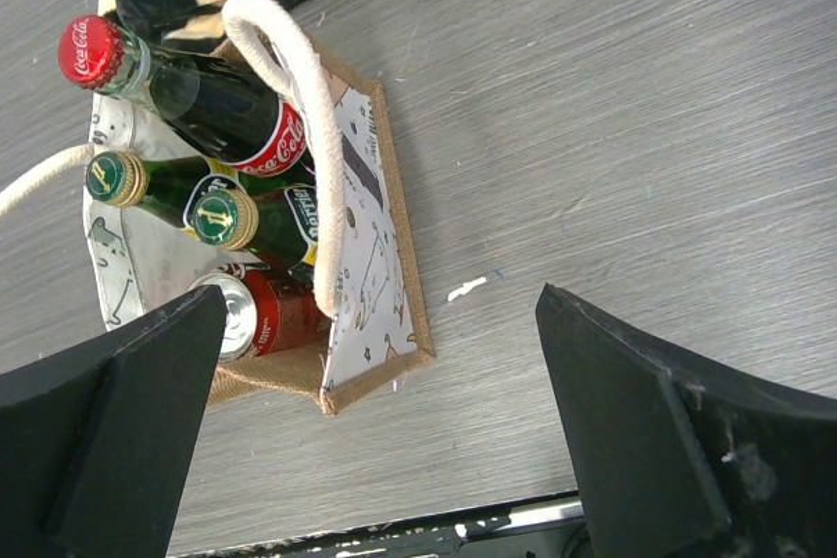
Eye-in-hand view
For the fingertips to be even with the red cap @ (90, 47), the arm must advance 9.6 cm.
Laterally, the red cap @ (90, 47) lies away from the gripper tips by 10.6 cm to the left.
